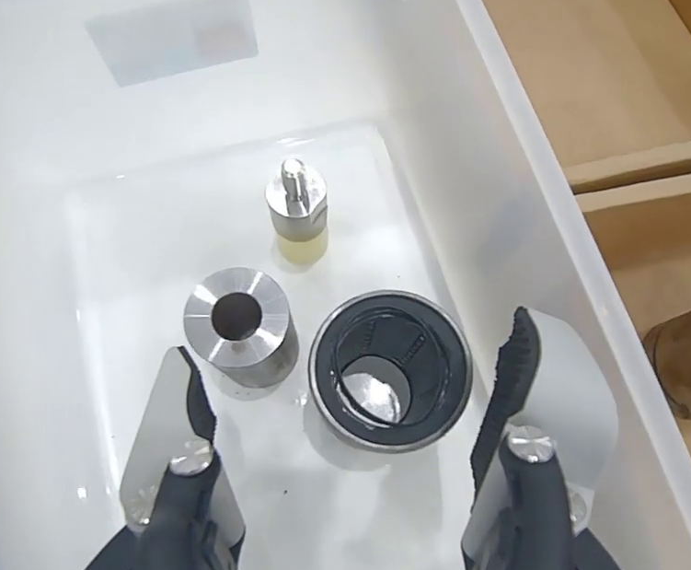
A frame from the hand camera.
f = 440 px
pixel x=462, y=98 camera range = 16.5 cm
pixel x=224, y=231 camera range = 23.2 cm
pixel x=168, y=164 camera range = 24.4 cm
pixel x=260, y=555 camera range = 17.8 cm
